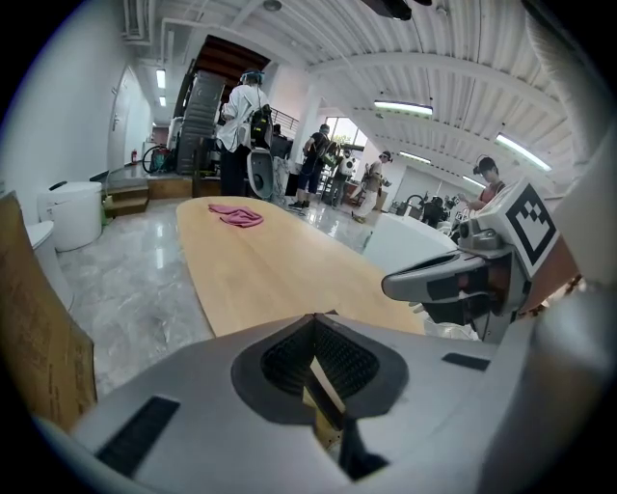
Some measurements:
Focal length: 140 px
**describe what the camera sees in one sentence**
A fisheye view over a gripper shows a light wood tabletop with a crumpled cloth on it, another gripper with a black and white marker at the right, and several people standing around a large white room.

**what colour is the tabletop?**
It's a light wood tan.

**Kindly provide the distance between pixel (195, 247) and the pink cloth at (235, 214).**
8.8 in

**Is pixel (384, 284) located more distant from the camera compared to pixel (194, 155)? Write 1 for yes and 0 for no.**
0

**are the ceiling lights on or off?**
switched on

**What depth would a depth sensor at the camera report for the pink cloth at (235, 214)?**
19.5 in

